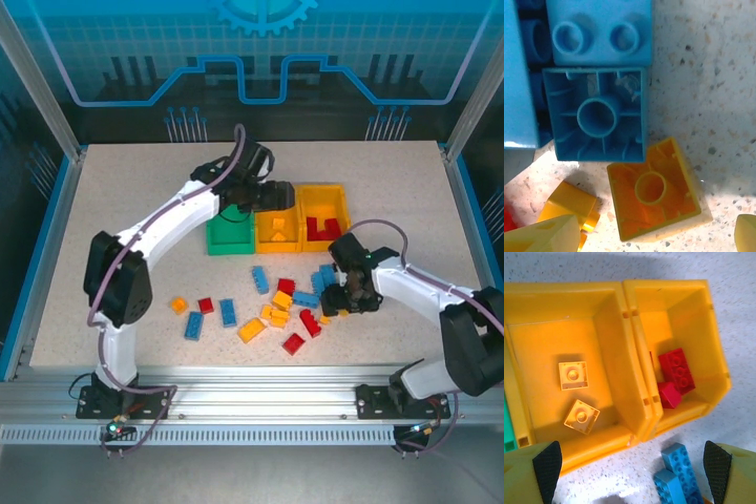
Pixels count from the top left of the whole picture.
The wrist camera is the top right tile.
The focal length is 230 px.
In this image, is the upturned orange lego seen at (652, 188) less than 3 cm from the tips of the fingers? Yep.
